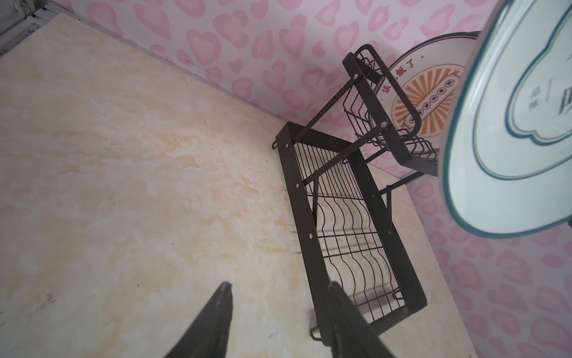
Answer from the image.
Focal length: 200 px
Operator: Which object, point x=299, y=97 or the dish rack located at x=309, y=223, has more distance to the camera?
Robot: point x=299, y=97
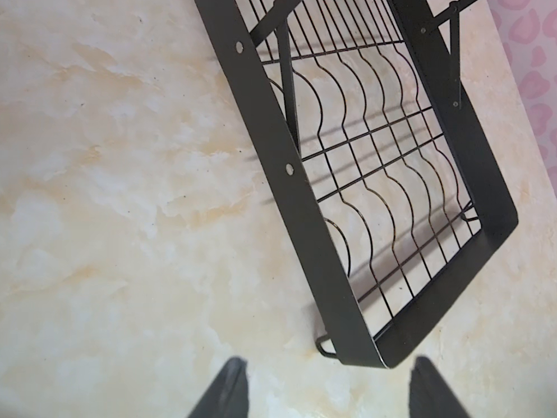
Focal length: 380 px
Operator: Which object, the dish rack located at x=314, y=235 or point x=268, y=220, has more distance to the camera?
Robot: point x=268, y=220
